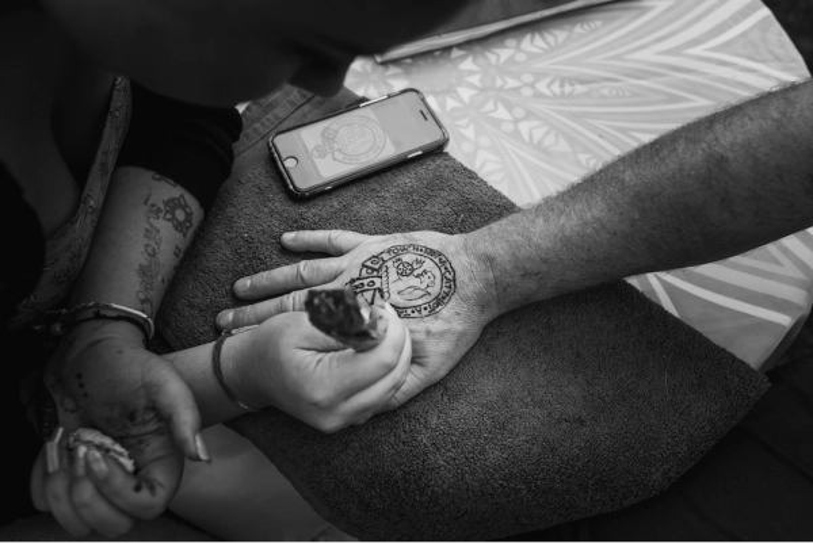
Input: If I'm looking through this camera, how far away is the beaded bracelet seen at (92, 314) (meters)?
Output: 0.655 m
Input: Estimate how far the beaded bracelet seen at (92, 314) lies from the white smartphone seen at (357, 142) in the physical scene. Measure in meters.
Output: 0.223 m
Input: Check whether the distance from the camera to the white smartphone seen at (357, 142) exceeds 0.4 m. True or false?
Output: true
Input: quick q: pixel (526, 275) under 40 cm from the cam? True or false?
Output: false
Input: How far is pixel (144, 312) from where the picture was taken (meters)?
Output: 0.673 m
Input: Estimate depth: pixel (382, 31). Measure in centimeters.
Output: 48.3 cm
